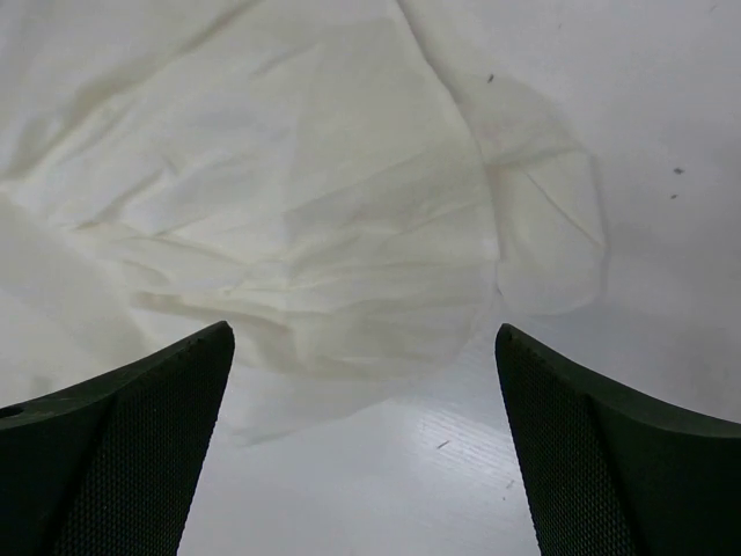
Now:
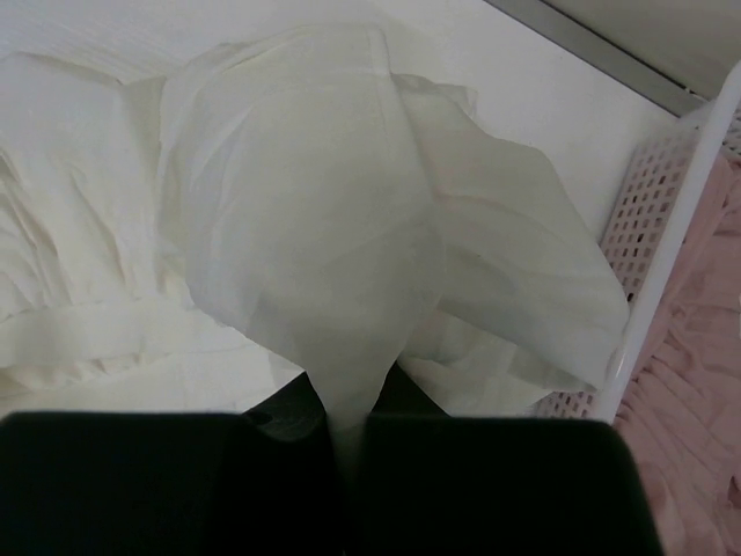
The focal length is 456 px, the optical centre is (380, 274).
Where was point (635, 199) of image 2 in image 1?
out of view
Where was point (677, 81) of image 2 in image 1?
out of view
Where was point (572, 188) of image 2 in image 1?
out of view
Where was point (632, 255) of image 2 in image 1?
out of view
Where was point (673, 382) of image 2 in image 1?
out of view
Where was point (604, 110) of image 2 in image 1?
out of view
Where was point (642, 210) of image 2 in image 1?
out of view
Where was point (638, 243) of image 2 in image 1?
out of view
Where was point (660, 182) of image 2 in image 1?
out of view
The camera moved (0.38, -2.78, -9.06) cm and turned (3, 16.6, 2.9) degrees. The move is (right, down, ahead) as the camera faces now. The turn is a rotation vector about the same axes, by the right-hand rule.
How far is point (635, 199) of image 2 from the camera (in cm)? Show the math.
Match in image 1: out of view, so can't triangulate
Depth by eye ≈ 33.8 cm
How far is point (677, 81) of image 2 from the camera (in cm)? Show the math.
Match in image 1: out of view, so can't triangulate
Depth by eye ≈ 37.9 cm
